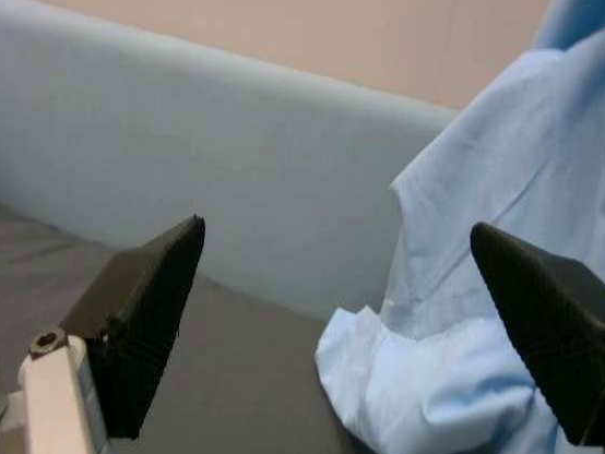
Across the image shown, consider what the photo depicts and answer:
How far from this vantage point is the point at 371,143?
2.146 feet

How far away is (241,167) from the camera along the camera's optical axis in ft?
2.334

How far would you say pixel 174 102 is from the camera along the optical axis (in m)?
0.711

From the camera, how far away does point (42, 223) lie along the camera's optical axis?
811 millimetres

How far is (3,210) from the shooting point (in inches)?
32.42

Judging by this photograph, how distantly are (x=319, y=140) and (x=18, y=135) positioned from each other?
0.690 metres

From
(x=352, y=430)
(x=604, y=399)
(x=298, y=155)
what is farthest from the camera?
(x=298, y=155)

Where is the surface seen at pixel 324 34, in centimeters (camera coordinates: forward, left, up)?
(71.2, -4.5, 28.9)

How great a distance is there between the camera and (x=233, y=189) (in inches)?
28.59

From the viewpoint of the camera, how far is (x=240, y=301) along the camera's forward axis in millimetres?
701

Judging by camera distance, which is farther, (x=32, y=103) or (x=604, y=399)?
(x=32, y=103)

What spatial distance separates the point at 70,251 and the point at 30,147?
0.242 metres

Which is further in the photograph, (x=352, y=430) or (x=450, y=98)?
(x=450, y=98)

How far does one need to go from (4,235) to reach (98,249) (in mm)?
170

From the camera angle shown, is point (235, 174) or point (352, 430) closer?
point (352, 430)

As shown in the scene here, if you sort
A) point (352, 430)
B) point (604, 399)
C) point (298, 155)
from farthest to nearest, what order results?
point (298, 155) > point (352, 430) > point (604, 399)

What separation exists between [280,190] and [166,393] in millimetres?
361

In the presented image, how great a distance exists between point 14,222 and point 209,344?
0.555m

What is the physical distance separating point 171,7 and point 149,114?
0.180m

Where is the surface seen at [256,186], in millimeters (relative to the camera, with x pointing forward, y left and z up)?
(715, 93, 61)

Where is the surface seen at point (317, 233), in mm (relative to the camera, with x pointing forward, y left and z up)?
(712, -30, -9)

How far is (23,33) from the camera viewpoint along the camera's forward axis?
0.756m

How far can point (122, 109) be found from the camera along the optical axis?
0.737 meters
